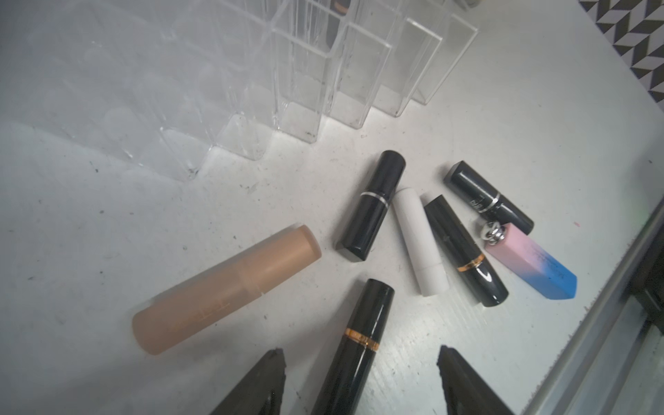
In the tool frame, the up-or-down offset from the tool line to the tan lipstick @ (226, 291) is 7 millimeters up.
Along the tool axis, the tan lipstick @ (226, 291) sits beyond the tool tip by 27 millimeters.
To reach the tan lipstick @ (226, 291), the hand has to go left.
